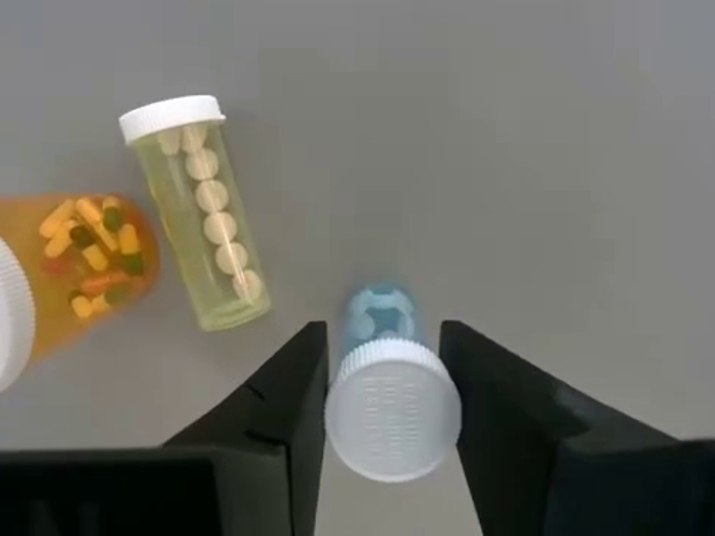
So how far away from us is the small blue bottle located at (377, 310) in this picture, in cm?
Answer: 13.7 cm
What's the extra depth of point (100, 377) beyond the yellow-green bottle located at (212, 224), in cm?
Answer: 2.7 cm
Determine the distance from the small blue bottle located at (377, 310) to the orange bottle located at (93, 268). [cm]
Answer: 7.6 cm
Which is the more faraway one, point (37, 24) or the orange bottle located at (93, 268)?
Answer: point (37, 24)
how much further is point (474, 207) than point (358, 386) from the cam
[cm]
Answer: 5.9 cm
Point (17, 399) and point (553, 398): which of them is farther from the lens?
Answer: point (17, 399)
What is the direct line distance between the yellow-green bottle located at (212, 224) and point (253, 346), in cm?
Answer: 4.4 cm
